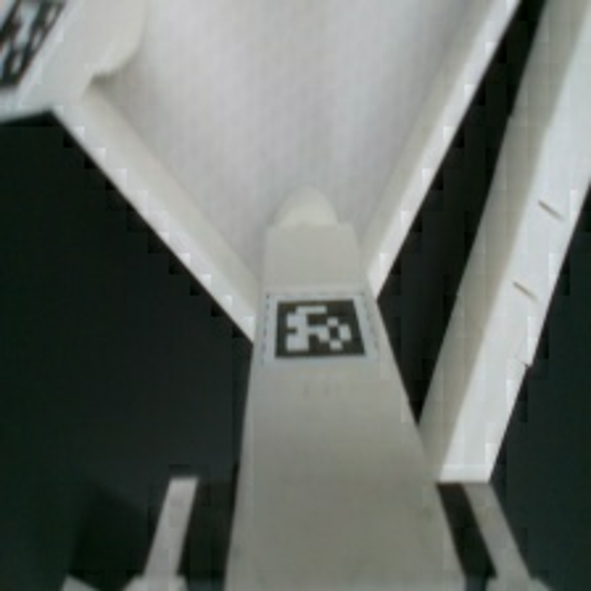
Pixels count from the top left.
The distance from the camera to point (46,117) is 18.2 cm.
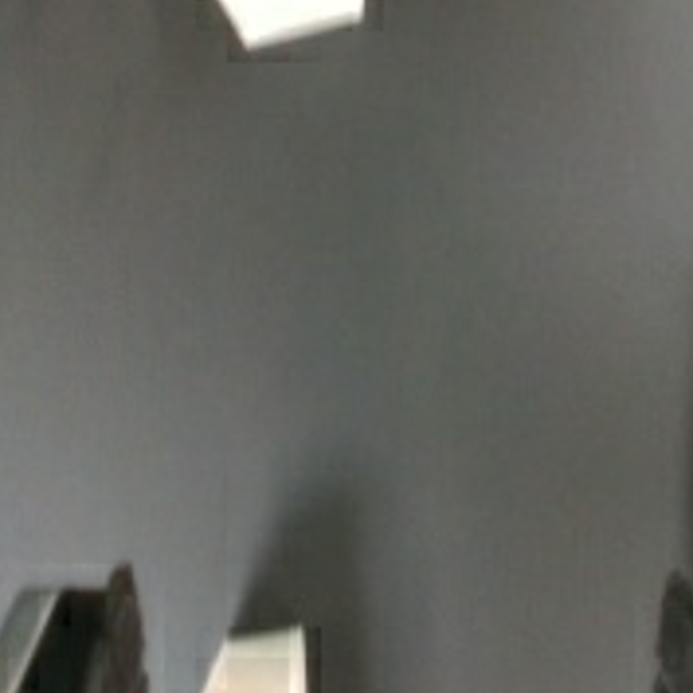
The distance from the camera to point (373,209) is 16.0 cm.
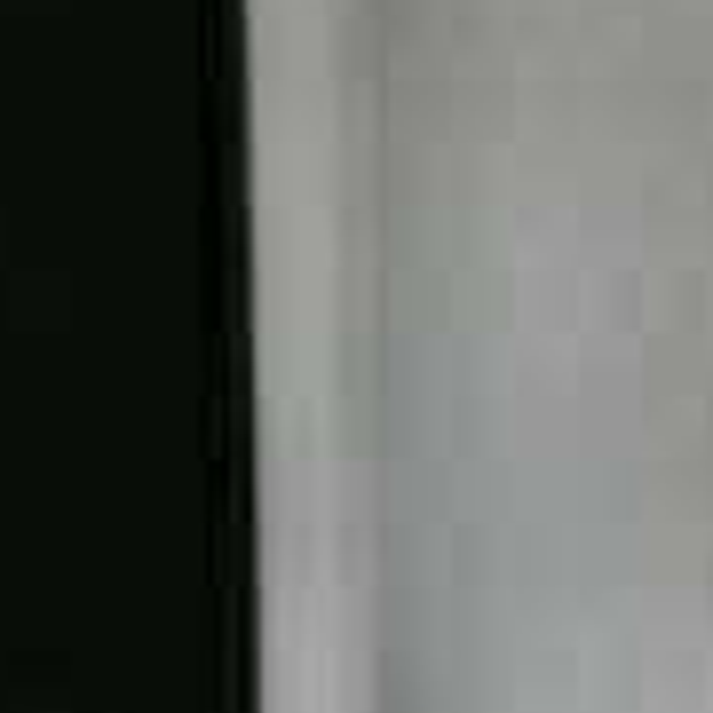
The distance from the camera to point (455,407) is 13.4 cm.
